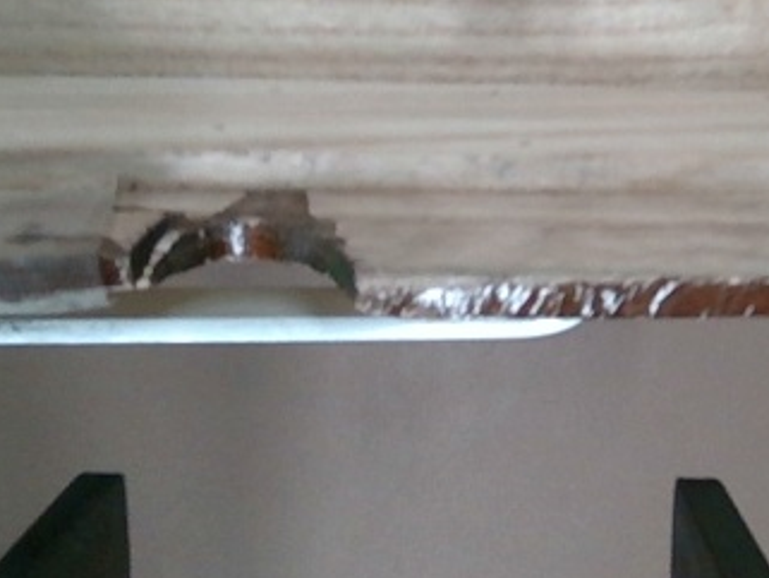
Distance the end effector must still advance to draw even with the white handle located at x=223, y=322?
4.1 cm

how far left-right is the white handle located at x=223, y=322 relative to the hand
left 4.1 cm

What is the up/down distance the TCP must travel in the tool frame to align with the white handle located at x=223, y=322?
up 2.8 cm

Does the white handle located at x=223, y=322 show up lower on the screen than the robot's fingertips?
no

